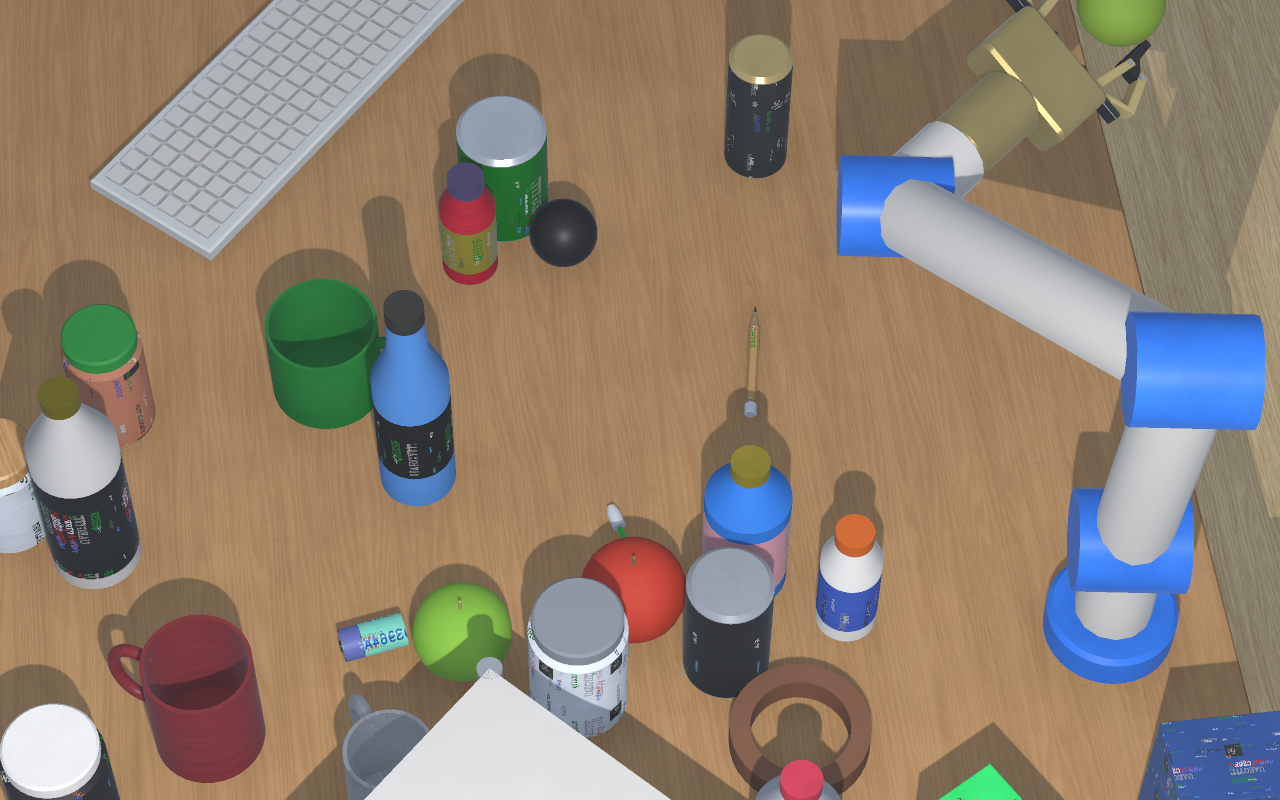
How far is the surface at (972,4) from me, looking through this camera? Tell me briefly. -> Somewhere near 10 ft.
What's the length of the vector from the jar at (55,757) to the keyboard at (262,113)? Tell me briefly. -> 2 ft
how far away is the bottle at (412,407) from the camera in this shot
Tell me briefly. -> 8 ft or so.
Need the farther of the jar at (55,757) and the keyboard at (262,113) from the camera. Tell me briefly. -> I think the keyboard.
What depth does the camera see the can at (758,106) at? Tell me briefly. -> 9 ft from the camera.
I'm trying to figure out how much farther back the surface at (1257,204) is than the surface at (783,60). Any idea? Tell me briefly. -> By about 3 ft.
